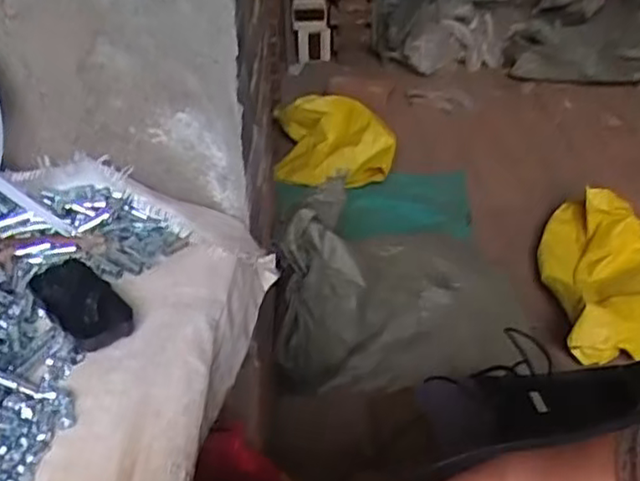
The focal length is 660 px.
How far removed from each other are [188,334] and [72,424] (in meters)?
0.108

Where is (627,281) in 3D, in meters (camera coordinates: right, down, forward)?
(0.659, 0.089, 1.427)

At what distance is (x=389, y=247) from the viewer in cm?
144.2

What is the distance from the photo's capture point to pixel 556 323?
1.504m

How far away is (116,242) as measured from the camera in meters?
0.622

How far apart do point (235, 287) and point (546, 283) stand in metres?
1.123

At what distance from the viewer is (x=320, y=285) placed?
1221mm

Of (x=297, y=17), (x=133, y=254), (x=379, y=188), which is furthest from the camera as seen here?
(x=297, y=17)

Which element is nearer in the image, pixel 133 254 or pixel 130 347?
pixel 130 347

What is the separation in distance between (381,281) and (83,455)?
0.895 m

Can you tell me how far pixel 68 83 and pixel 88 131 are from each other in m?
0.053

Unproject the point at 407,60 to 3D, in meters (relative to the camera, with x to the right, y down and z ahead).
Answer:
(0.326, -0.672, 2.479)

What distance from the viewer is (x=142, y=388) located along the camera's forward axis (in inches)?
19.44

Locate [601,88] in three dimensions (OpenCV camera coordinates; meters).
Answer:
(0.990, -0.535, 2.341)

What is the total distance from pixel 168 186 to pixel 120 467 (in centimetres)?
32.9

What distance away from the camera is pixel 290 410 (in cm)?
125.5

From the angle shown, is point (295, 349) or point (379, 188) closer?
point (295, 349)

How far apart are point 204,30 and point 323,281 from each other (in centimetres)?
70.3

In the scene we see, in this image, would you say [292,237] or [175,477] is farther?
[292,237]

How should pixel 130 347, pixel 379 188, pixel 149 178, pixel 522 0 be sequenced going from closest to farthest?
pixel 130 347 < pixel 149 178 < pixel 379 188 < pixel 522 0

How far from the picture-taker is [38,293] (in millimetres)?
563

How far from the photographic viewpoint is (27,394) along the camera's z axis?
490mm

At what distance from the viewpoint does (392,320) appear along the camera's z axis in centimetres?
128.5
